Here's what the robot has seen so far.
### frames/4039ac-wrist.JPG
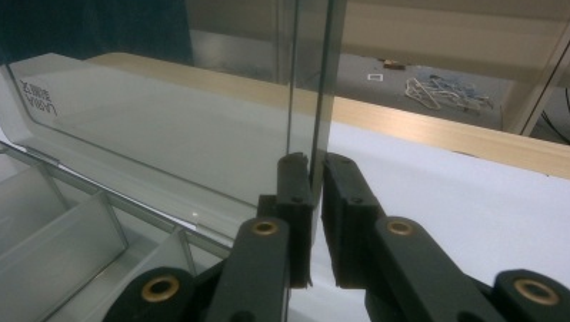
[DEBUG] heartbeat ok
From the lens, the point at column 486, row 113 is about 1.70 meters away.
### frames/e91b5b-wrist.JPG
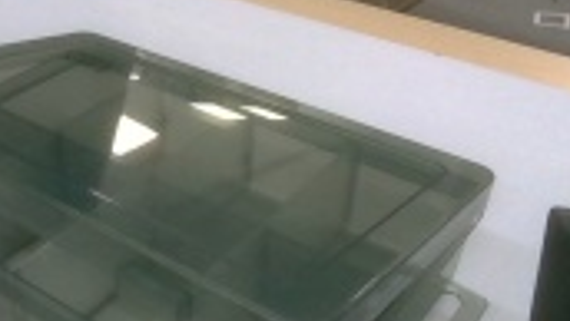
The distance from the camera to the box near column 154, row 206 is 0.25 meters.
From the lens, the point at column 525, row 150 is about 0.36 meters away.
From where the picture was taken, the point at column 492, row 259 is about 0.29 meters away.
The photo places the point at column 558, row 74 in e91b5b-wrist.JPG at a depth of 0.49 meters.
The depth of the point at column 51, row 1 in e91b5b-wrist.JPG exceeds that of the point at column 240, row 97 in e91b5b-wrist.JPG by 0.19 meters.
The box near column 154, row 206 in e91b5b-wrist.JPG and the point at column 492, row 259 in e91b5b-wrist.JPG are 0.13 meters apart.
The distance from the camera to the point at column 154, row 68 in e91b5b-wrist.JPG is 0.32 meters.
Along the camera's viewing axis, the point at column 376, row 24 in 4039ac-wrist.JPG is 1.37 meters out.
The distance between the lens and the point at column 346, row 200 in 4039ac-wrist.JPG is 0.08 meters.
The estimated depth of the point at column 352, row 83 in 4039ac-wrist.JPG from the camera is 2.04 meters.
